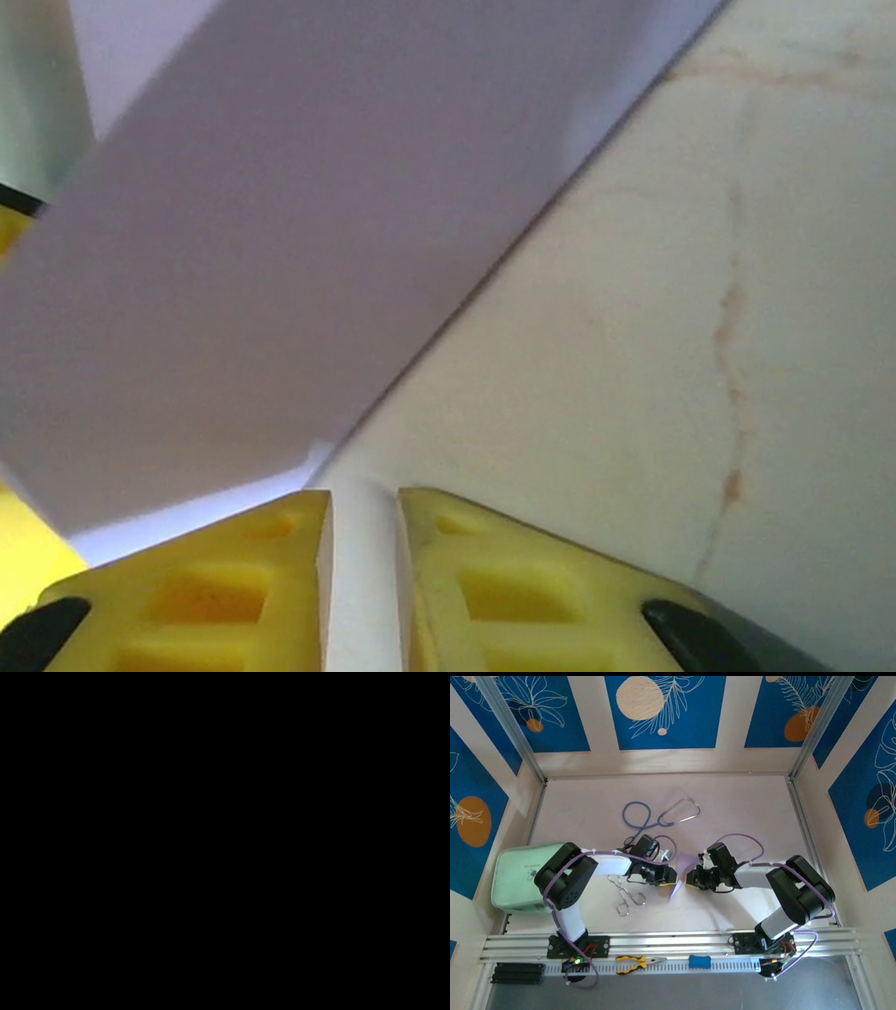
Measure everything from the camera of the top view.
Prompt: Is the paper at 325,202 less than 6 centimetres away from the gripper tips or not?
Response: yes

